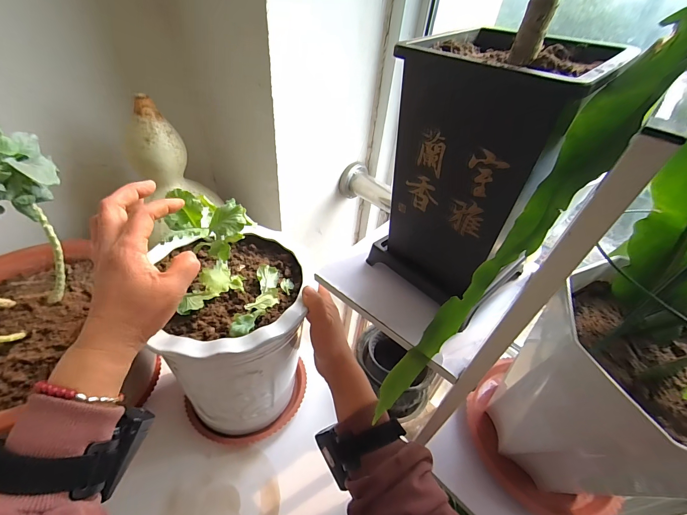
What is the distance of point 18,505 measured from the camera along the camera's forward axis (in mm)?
198

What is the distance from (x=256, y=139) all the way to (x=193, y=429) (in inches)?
19.86

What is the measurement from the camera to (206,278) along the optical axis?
1.181 feet

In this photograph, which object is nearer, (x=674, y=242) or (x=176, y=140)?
(x=674, y=242)

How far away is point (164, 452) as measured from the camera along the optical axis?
0.510 m

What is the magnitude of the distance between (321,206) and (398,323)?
435 millimetres

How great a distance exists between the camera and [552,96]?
21.1 cm

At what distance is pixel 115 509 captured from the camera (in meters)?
0.447

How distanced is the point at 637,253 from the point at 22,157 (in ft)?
2.024

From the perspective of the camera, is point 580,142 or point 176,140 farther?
point 176,140

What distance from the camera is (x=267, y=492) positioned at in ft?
1.618

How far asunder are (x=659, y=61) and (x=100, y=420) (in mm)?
442

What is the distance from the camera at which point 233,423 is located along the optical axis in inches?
20.06

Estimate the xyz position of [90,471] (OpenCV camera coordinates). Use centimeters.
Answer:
(-18.2, 15.4, 23.2)

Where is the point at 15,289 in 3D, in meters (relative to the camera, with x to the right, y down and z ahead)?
(-0.484, 0.047, 0.474)

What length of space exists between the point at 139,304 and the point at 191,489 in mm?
399

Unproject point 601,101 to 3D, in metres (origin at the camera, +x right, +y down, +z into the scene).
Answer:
(0.174, -0.105, 0.217)

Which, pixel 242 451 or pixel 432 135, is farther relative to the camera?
pixel 242 451

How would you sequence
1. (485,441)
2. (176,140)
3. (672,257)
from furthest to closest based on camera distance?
(176,140), (485,441), (672,257)

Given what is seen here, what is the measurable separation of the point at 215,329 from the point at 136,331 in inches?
5.21

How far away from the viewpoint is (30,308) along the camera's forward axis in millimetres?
433

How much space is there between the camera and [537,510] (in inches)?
15.73

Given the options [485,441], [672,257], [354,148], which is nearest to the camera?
[672,257]
